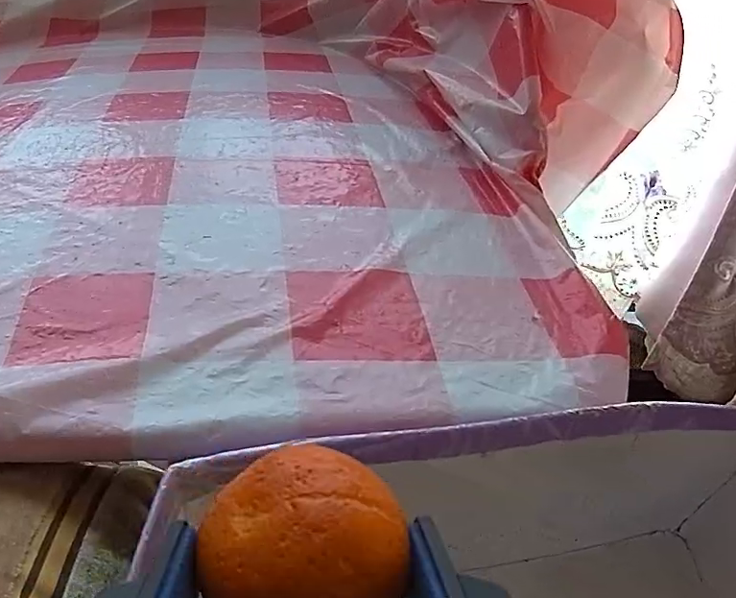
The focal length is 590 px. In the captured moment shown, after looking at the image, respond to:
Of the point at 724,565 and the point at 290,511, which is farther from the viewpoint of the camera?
the point at 724,565

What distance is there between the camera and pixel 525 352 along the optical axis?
24.3 cm

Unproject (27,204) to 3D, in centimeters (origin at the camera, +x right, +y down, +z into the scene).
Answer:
(-17.7, -5.6, 27.5)

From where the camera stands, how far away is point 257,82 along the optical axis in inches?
17.18

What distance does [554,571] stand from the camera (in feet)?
0.922

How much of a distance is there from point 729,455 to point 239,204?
0.283 meters

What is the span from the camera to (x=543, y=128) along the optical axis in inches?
13.07

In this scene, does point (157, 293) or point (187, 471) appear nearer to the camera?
point (187, 471)

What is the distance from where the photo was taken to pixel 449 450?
0.202 metres

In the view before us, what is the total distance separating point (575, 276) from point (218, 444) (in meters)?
0.190

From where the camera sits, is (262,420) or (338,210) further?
(338,210)

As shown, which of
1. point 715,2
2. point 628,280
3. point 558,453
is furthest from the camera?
point 628,280

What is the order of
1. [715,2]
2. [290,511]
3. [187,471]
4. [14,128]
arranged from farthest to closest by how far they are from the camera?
[715,2] > [14,128] > [187,471] > [290,511]

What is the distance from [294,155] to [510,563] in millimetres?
260

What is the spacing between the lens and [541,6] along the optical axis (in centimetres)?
32.9

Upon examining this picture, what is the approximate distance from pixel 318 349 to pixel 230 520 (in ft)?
0.410

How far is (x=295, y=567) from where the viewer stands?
92 mm

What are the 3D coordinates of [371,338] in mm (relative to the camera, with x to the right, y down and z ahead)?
(2, 15, 234)

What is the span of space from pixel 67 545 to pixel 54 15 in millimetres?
572

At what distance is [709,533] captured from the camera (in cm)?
28.6

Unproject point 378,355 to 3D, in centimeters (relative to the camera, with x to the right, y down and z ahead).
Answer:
(0.4, 2.2, 22.7)

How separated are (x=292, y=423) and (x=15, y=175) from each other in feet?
0.775

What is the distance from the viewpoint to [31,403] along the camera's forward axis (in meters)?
0.180
